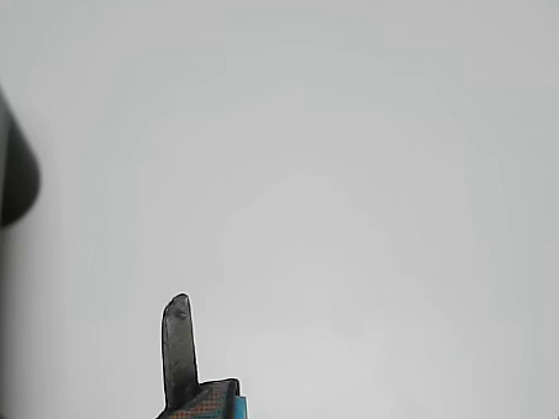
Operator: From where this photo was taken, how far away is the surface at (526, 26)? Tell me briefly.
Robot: Maybe 336 mm.
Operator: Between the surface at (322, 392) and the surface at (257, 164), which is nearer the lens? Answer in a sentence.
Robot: The closer one is the surface at (322, 392).
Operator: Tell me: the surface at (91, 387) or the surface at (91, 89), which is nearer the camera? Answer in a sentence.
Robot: The surface at (91, 387) is closer.
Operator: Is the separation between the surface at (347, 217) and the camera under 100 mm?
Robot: no
